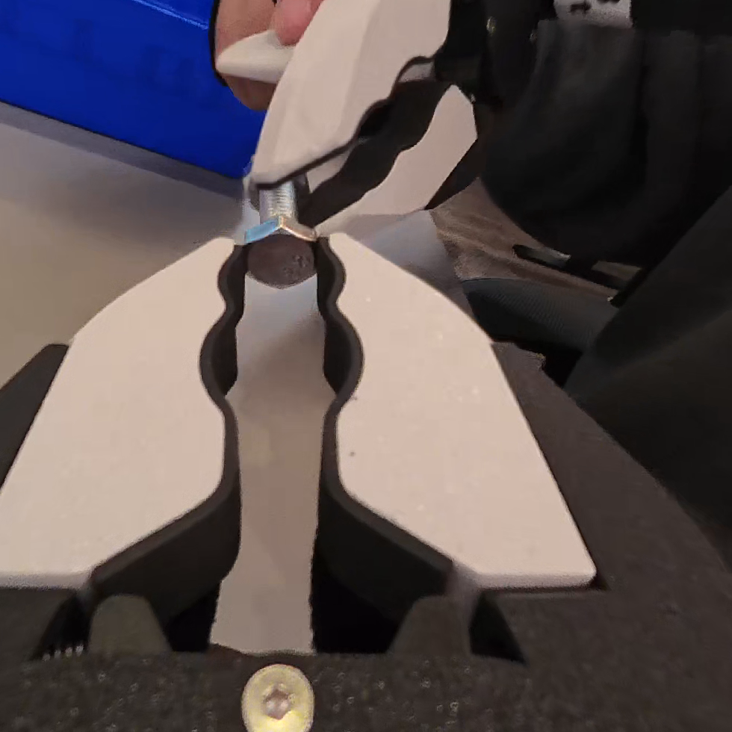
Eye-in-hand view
Input: Let me know the depth of the surface at (556, 440). [cm] Answer in a sentence.
Output: The surface at (556, 440) sits about 8.4 cm away.
Input: the depth at the surface at (461, 248) in cm? Answer in a sentence.
Output: It's 229.0 cm away.
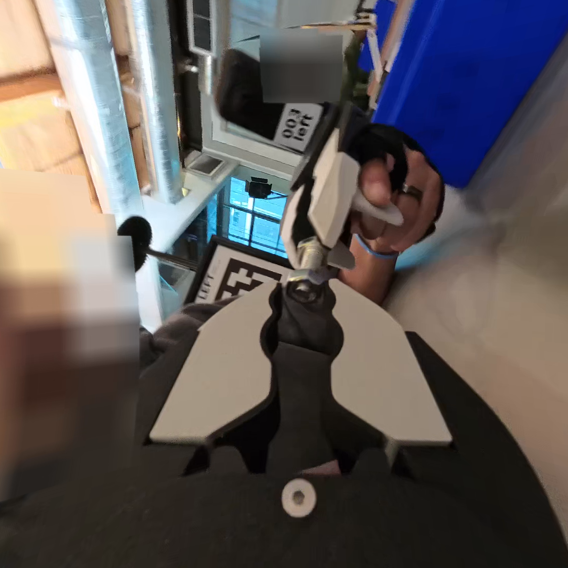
Input: Let me know the depth of the surface at (120, 161). [cm] Answer in a sentence.
Output: The surface at (120, 161) sits about 299.3 cm away.
Input: the depth at the surface at (555, 278) in cm? Answer in a sentence.
Output: It's 15.9 cm away.
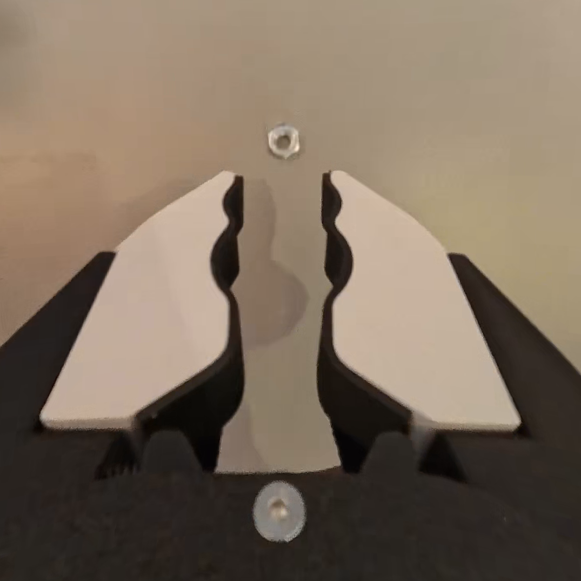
Input: Let me know the depth of the surface at (369, 298). [cm] Answer in a sentence.
Output: The surface at (369, 298) sits about 8.5 cm away.
Input: the depth at the surface at (126, 221) in cm? Answer in a sentence.
Output: It's 19.3 cm away.
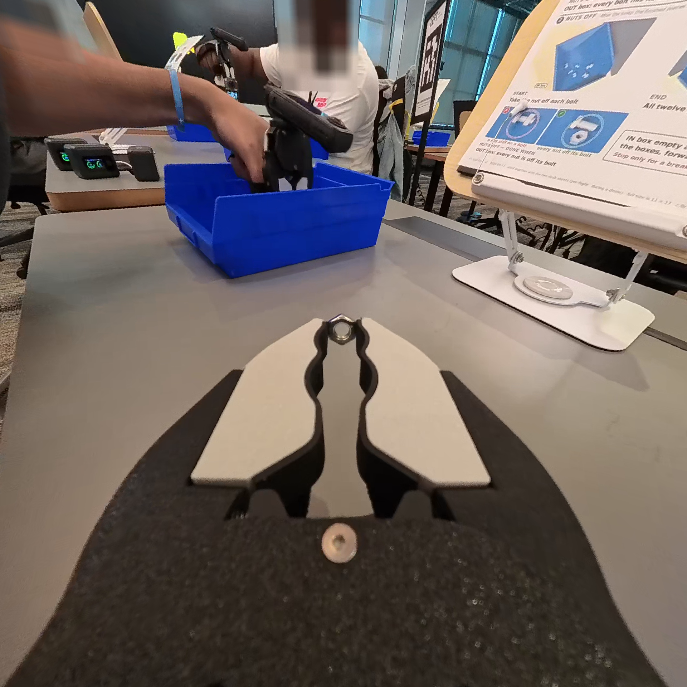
Input: Let me know the depth of the surface at (274, 481). [cm] Answer in a sentence.
Output: The surface at (274, 481) sits about 6.5 cm away.
Input: the depth at the surface at (655, 273) in cm? Answer in a sentence.
Output: It's 131.0 cm away.
